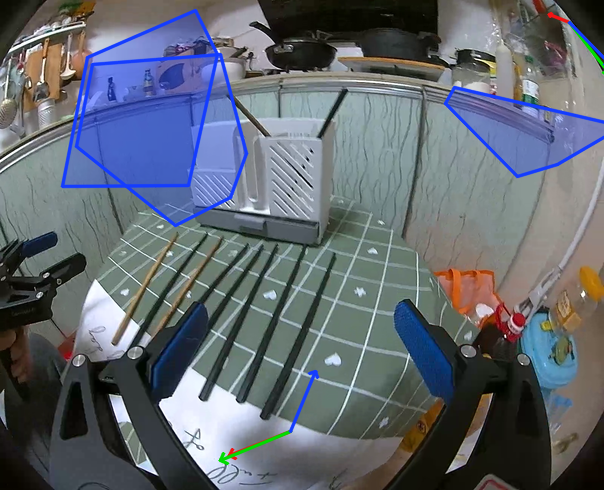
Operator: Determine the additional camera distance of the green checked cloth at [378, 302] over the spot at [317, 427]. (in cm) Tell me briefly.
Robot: It's 12 centimetres farther away.
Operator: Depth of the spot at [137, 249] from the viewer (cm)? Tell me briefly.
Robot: Approximately 34 centimetres.
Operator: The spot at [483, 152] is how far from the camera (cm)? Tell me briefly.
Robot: Its depth is about 45 centimetres.
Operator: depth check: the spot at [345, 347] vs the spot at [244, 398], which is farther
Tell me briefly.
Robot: the spot at [345, 347]
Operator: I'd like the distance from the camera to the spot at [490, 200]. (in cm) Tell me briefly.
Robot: 50 centimetres, roughly.
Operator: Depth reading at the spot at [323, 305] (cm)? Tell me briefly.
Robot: That's 26 centimetres.
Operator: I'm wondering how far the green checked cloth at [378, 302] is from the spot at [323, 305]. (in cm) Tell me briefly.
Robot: My estimate is 7 centimetres.
